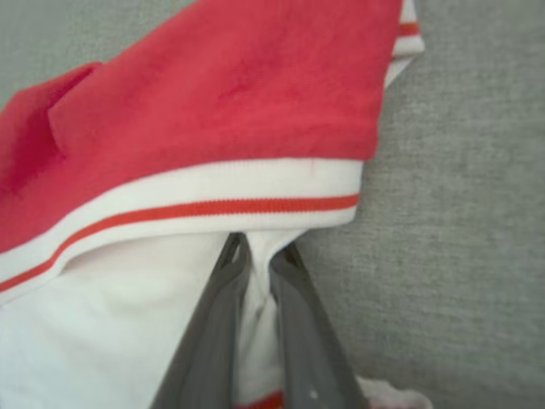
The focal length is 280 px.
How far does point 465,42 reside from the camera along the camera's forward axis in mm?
83

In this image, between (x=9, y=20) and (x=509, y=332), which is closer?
(x=509, y=332)

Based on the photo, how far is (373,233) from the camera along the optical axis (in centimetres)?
8.6

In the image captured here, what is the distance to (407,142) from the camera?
8.5 centimetres

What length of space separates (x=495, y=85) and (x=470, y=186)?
0.093ft

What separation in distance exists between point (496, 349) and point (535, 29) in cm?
8.6

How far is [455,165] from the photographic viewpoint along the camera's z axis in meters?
0.081

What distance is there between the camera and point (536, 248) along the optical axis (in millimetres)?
74

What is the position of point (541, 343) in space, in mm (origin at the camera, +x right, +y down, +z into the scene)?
(67, 35, 73)

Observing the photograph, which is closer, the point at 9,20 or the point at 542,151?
the point at 542,151

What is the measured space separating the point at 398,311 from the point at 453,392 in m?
0.024

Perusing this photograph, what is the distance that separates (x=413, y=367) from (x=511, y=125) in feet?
0.231

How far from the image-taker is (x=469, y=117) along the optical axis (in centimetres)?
8.1

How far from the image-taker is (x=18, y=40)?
0.152 meters

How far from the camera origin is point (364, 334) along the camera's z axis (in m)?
0.085

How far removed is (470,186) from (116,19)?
15.8 cm

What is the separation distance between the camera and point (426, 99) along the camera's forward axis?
0.085 metres

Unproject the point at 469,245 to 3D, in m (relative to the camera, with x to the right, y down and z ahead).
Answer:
(0.052, 0.011, 0.079)

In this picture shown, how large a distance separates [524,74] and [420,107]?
0.026 metres

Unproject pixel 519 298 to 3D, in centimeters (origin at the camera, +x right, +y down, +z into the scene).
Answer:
(6.2, 2.4, 7.5)

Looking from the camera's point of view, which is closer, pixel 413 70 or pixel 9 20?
pixel 413 70
